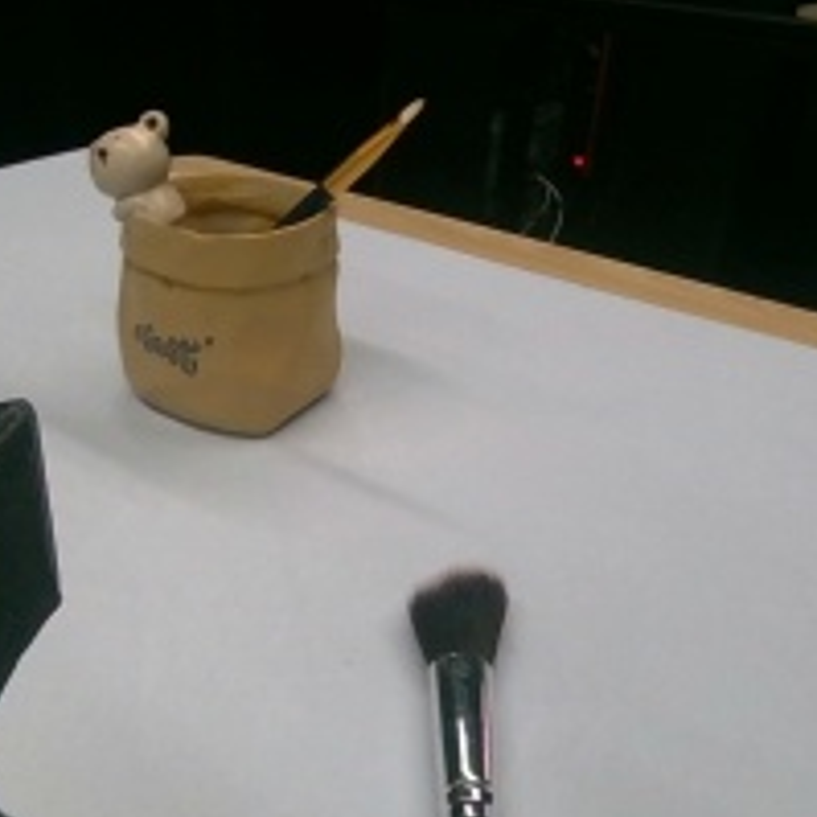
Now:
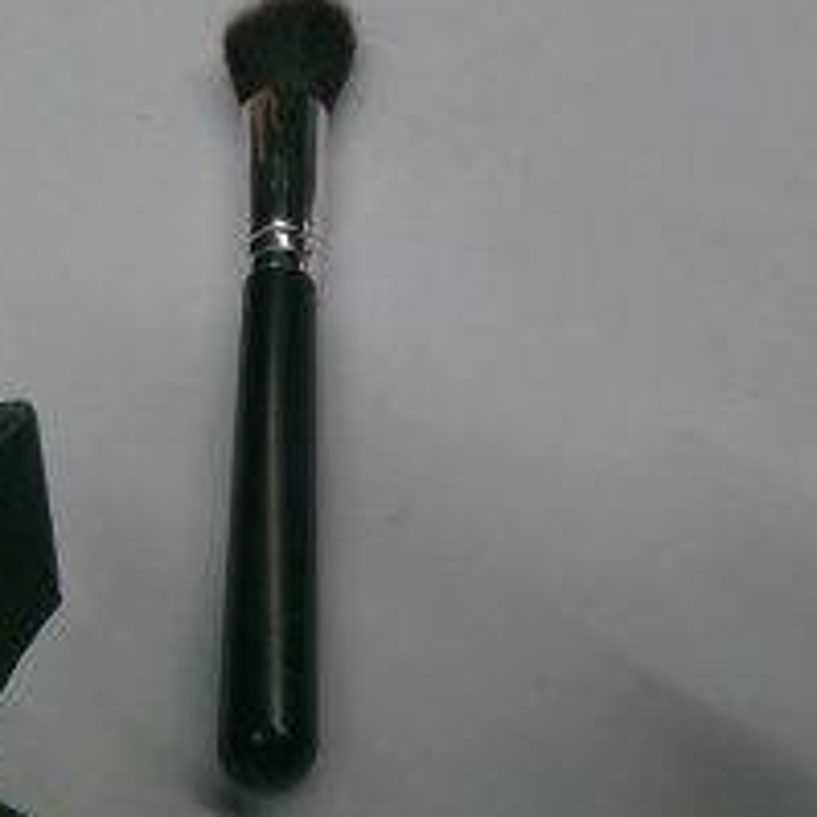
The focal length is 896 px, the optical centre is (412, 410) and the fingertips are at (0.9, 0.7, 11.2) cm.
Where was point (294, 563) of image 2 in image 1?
out of view
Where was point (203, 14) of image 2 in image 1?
[388, 571]
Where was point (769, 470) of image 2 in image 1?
out of view
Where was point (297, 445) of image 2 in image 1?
out of view
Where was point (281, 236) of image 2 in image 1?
[472, 789]
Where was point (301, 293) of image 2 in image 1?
out of view
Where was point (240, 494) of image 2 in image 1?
out of view
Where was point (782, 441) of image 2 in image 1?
out of view
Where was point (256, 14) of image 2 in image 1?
[436, 590]
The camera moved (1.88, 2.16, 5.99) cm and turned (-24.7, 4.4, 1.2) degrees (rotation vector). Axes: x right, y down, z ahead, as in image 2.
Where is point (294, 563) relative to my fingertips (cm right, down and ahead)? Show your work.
Same point in image 1: out of view, so can't triangulate
Depth ~ 11.1 cm
Right of the camera = (x - centre x) * depth / focal length = (294 - 412) * 11.1 / 896 = -1.5 cm
Down from the camera = (y - centre y) * depth / focal length = (563 - 410) * 11.1 / 896 = 1.9 cm
From the fingertips = (right, down, depth) - fingertips = (-1.5, 1.9, 11.1) - (0.9, 0.7, 11.2) = (-2.4, 1.2, -0.1) cm
Between the fingers? maybe
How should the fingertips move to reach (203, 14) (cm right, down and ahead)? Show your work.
Same point in image 1: (388, 571)
Lens distortion: small
With the camera's turn undone = (388, 571) rotated by (24.7, -4.4, -1.2) degrees = (316, 179)
Disparity in y = 179 - 14 = 165 px
Pixels from centre = 179 - 410 = -231 px
Depth = (focal length * move down - pixels from centre * move ahead) / disparity = (896 * 2.16 - (-231) * 5.99) / 165 = (1935.36 - (-1383.69)) / 165 = 3319.05 / 165 = 20.1 cm
Right of the camera = (x - centre x) * depth / focal length = (203 - 412) * 20.1 / 896 = -4.7 cm
Down from the camera = (y - centre y) * depth / focal length = (14 - 410) * 20.1 / 896 = -8.9 cm
From the fingertips = (right, down, depth) - fingertips = (-4.7, -8.9, 20.1) - (0.9, 0.7, 11.2) = (-5.6, -9.6, 8.9) cm
Between the fingers? no
